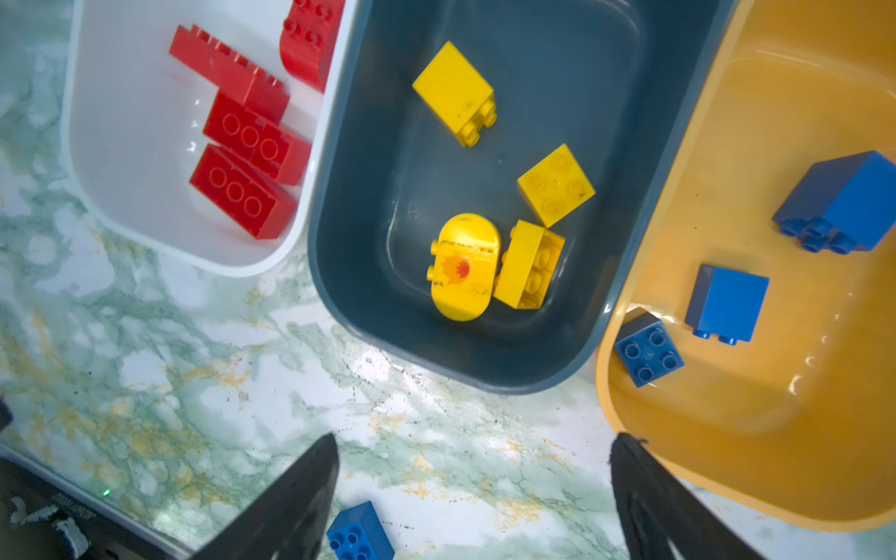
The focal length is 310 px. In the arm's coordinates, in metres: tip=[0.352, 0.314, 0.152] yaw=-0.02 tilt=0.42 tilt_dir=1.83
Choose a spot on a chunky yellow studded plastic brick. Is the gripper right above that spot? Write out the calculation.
Chunky yellow studded plastic brick: pixel (555, 187)
Where the gripper would land: (486, 349)
Gap right in the image ≈ 0.038 m
Gap up in the image ≈ 0.090 m
Image right, in the arm's axes = (cos(yaw), sin(yaw)) = (cos(-0.02), sin(-0.02)) = (1.000, -0.020)
Image up, in the arm's axes = (-sin(yaw), cos(yaw)) = (0.020, 1.000)
Move = gap right * image right + gap up * image up = 0.038 * (1.000, -0.020) + 0.090 * (0.020, 1.000) = (0.040, 0.089) m
Target = tip + move = (0.352, 0.314) + (0.040, 0.089) = (0.392, 0.403) m
Distance to move = sqrt(0.040^2 + 0.089^2) = 0.098 m
Lined up (within 0.02 m)? 0.098 >= 0.02, so no
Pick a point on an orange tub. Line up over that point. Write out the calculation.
Orange tub: pixel (770, 423)
Where the gripper would land: (486, 349)
Gap right in the image ≈ 0.185 m
Gap up in the image ≈ -0.050 m
Image right, in the arm's axes = (cos(yaw), sin(yaw)) = (cos(-0.02), sin(-0.02)) = (1.000, -0.020)
Image up, in the arm's axes = (-sin(yaw), cos(yaw)) = (0.020, 1.000)
Move = gap right * image right + gap up * image up = 0.185 * (1.000, -0.020) + (-0.050) * (0.020, 1.000) = (0.184, -0.054) m
Target = tip + move = (0.352, 0.314) + (0.184, -0.054) = (0.536, 0.260) m
Distance to move = sqrt(0.184^2 + (-0.054)^2) = 0.192 m
Lined up before the move (within 0.02 m)? 0.192 >= 0.02, so no
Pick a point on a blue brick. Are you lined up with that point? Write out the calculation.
Blue brick: pixel (729, 292)
Where the gripper would land: (486, 349)
Gap right in the image ≈ 0.145 m
Gap up in the image ≈ 0.033 m
Image right, in the arm's axes = (cos(yaw), sin(yaw)) = (cos(-0.02), sin(-0.02)) = (1.000, -0.020)
Image up, in the arm's axes = (-sin(yaw), cos(yaw)) = (0.020, 1.000)
Move = gap right * image right + gap up * image up = 0.145 * (1.000, -0.020) + 0.033 * (0.020, 1.000) = (0.146, 0.030) m
Target = tip + move = (0.352, 0.314) + (0.146, 0.030) = (0.498, 0.344) m
Distance to move = sqrt(0.146^2 + 0.030^2) = 0.149 m
Lined up (within 0.02 m)? 0.149 >= 0.02, so no
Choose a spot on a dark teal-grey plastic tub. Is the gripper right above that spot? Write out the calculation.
Dark teal-grey plastic tub: pixel (595, 71)
Where the gripper would land: (486, 349)
Gap right in the image ≈ 0.068 m
Gap up in the image ≈ 0.164 m
Image right, in the arm's axes = (cos(yaw), sin(yaw)) = (cos(-0.02), sin(-0.02)) = (1.000, -0.020)
Image up, in the arm's axes = (-sin(yaw), cos(yaw)) = (0.020, 1.000)
Move = gap right * image right + gap up * image up = 0.068 * (1.000, -0.020) + 0.164 * (0.020, 1.000) = (0.071, 0.163) m
Target = tip + move = (0.352, 0.314) + (0.071, 0.163) = (0.423, 0.477) m
Distance to move = sqrt(0.071^2 + 0.163^2) = 0.178 m
Lined up (within 0.02 m)? 0.178 >= 0.02, so no
